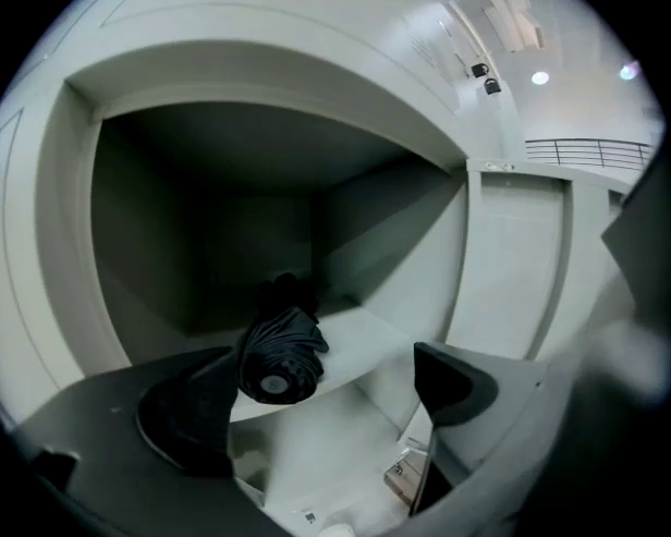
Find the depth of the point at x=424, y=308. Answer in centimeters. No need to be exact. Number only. 18
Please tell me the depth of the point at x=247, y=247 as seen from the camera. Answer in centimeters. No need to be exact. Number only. 39
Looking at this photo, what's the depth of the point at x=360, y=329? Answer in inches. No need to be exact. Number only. 9
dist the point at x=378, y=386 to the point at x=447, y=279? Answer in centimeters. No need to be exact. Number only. 23
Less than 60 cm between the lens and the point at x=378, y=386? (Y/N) Y.
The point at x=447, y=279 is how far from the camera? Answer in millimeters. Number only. 153
